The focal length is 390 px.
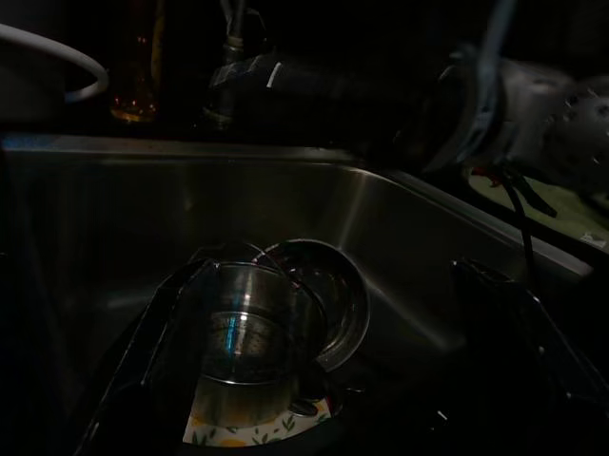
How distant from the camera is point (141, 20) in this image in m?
0.39

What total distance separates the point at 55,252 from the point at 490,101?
0.38 metres

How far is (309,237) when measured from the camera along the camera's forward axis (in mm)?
635

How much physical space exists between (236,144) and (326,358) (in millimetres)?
300

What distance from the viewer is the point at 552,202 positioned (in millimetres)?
584

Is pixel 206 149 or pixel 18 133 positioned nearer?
pixel 18 133

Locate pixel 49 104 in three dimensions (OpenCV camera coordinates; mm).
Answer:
(-247, -117, 364)

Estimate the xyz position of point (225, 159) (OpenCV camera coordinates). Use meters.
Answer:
(-0.109, -0.088, 0.501)

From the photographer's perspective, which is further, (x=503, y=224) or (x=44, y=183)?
(x=503, y=224)

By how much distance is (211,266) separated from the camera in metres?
0.10

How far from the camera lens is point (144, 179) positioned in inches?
17.21

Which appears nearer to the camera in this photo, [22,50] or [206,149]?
[22,50]

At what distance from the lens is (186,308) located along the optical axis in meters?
0.08

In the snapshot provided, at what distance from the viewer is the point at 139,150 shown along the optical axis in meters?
0.43

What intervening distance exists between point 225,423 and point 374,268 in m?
0.36

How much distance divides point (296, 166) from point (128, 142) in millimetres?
232

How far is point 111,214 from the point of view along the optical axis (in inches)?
16.61

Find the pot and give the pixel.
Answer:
[243,342]
